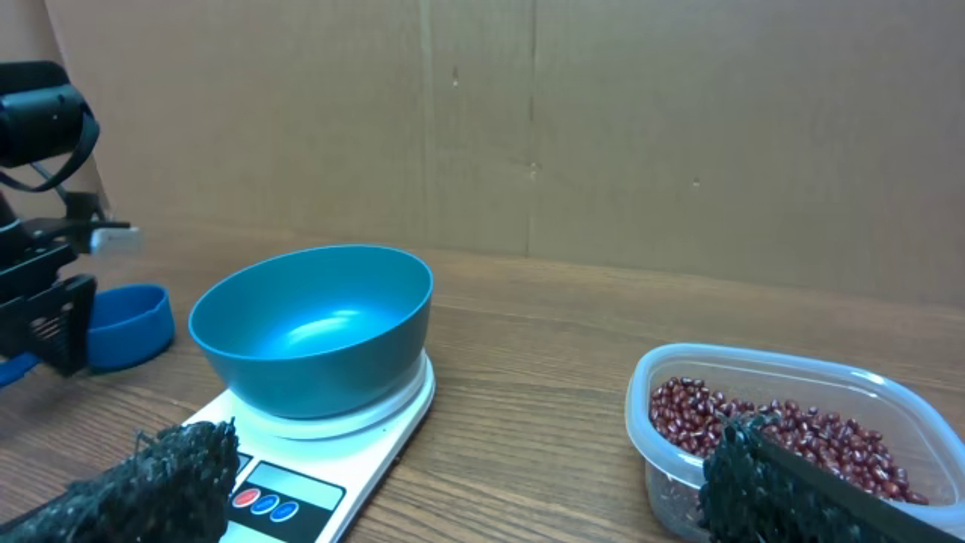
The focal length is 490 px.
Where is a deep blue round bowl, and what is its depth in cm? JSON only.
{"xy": [309, 325], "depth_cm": 42.0}
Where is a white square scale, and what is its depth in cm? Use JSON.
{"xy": [312, 466], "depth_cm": 30.8}
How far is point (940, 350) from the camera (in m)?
0.439
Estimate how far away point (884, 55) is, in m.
0.460
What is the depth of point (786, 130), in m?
0.508
